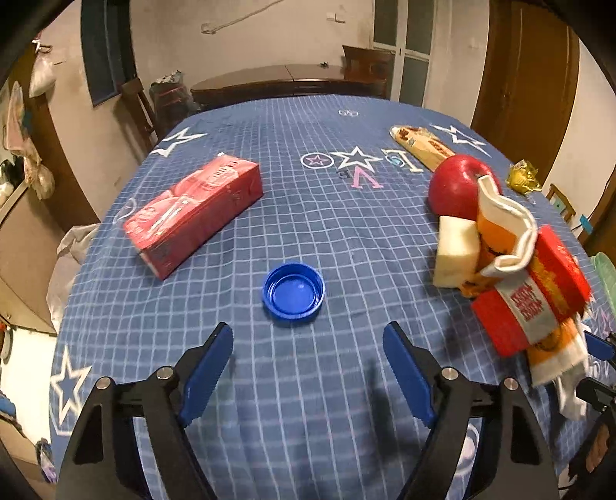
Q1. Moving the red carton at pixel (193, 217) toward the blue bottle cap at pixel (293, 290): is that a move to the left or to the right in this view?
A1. right

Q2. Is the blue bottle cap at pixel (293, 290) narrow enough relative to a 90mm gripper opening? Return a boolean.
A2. true

